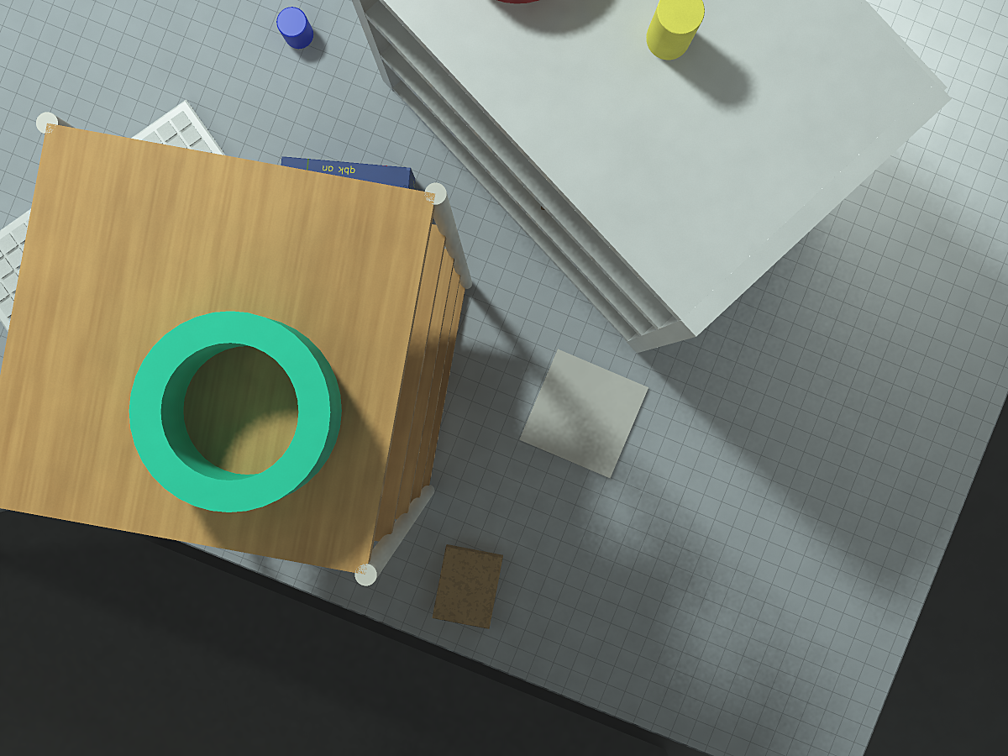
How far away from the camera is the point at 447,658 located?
2253 mm

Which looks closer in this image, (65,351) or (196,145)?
(65,351)

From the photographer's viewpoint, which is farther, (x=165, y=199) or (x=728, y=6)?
(x=728, y=6)

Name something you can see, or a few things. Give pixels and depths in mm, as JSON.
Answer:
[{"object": "box", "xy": [467, 586], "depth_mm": 1316}, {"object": "tile", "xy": [584, 413], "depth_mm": 1334}]

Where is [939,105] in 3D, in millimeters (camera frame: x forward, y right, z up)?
(928, 328, 205)

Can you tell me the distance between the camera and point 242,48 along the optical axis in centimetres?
134.3

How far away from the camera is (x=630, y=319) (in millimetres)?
1191

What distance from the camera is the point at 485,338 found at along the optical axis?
134.0 centimetres

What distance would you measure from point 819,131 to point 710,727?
0.697 m

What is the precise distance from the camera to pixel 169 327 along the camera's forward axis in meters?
0.729

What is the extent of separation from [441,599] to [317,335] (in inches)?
25.35

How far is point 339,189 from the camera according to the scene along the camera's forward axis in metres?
0.730

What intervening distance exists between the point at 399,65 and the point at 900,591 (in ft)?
2.514

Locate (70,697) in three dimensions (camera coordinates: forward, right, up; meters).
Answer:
(1.375, -0.483, -0.356)

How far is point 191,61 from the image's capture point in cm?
134.3

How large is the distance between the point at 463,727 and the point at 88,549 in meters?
0.685

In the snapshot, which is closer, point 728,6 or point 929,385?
point 728,6

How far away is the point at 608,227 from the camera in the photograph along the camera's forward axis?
0.927 metres
